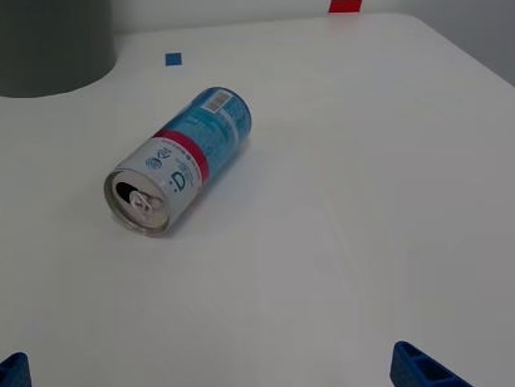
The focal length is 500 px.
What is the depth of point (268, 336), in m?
0.269
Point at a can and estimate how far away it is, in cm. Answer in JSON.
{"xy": [157, 184], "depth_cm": 30.8}
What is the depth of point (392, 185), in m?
0.371
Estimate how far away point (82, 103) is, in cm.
50.0
